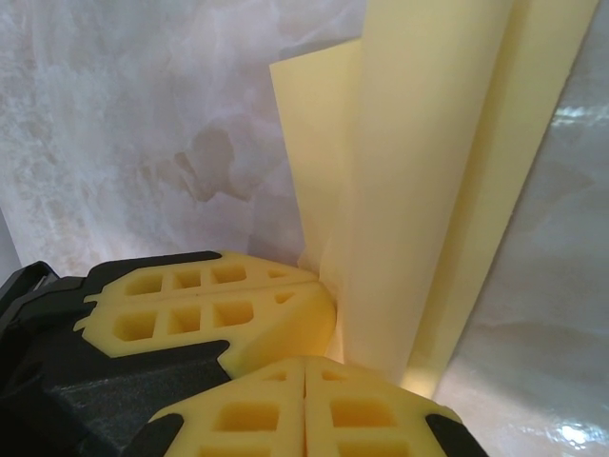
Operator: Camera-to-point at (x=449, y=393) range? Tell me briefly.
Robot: Around 9.5 centimetres.
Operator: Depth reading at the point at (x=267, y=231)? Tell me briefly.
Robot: Somewhere near 12.6 centimetres.
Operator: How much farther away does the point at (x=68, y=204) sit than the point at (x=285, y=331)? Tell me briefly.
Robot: By about 17.8 centimetres.
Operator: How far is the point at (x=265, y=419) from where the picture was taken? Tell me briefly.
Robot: The camera is 7.1 centimetres from the point at (x=265, y=419).
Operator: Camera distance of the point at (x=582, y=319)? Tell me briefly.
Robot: Close to 7.0 centimetres.
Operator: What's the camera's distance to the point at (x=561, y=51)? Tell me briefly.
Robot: It's about 6.1 centimetres away.
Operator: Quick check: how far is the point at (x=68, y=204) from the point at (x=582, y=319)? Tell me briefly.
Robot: Around 30.7 centimetres.
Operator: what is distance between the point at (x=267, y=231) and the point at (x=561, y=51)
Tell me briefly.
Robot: Roughly 9.0 centimetres in a straight line.
